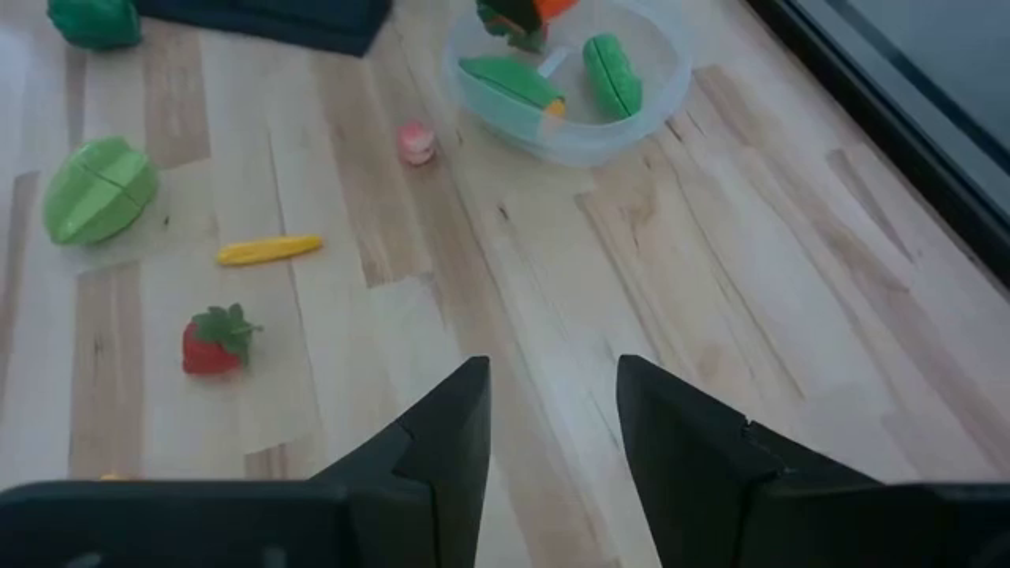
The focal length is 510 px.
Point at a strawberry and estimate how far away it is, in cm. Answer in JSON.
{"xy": [218, 330], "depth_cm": 28.5}
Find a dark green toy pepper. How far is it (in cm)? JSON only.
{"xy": [89, 29], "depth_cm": 40.4}
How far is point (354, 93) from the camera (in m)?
0.415
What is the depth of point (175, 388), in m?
0.298
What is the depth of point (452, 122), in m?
0.402
